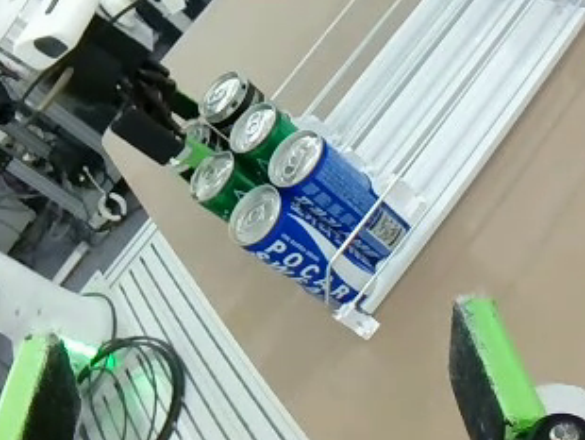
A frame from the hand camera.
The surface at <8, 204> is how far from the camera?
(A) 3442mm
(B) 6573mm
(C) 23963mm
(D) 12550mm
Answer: A
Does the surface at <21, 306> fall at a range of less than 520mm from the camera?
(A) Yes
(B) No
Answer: B
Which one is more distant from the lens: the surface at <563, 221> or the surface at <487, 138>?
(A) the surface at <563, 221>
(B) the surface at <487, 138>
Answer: B
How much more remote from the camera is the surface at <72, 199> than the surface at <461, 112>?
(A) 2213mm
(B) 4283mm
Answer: A
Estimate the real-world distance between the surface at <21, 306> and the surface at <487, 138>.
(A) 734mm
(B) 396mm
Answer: A
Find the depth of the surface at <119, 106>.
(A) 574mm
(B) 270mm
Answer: A
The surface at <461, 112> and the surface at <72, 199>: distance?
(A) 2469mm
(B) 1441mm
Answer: A
